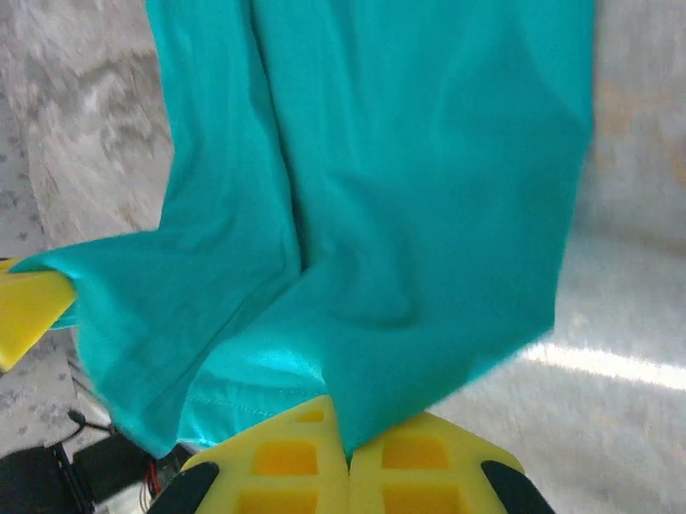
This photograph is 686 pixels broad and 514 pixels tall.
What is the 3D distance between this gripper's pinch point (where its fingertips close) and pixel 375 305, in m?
0.07

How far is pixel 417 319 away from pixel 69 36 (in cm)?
38.9

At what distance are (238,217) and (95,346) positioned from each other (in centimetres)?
8.3

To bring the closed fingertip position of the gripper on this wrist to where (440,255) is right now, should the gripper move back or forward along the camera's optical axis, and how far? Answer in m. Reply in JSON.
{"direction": "forward", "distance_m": 0.051}

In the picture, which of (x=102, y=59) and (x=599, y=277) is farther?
(x=102, y=59)

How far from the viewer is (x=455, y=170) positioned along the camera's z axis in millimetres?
136

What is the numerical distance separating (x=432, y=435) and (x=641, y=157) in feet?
0.29

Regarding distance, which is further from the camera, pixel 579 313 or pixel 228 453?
pixel 579 313

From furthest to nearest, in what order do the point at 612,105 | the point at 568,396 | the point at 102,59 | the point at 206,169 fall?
1. the point at 102,59
2. the point at 206,169
3. the point at 568,396
4. the point at 612,105

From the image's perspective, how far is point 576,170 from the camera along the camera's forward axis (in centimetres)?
11.5

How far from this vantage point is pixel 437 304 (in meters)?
0.14

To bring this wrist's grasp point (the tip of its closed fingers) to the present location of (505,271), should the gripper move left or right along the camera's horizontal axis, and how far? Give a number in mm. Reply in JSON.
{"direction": "right", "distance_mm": 49}

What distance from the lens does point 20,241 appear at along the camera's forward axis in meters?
0.62

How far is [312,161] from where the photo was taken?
17.9 centimetres

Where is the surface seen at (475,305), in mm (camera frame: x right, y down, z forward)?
(43, 16, 137)

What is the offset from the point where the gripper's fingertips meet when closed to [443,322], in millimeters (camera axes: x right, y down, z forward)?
(33, -13, 49)

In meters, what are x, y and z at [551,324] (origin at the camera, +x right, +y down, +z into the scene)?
(0.063, 0.021, 0.127)

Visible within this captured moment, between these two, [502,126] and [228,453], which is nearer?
[228,453]

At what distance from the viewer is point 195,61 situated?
0.22m

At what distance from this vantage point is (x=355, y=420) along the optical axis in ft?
0.25

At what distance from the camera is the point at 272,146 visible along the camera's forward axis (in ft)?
0.62

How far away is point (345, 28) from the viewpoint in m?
0.15

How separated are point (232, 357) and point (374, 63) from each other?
0.12 m

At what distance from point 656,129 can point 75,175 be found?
477 millimetres

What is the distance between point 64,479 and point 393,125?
1.477ft

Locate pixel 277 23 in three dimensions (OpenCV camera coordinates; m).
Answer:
(-0.029, -0.100, 0.177)

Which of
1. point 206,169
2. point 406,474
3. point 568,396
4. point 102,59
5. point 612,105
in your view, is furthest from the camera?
point 102,59
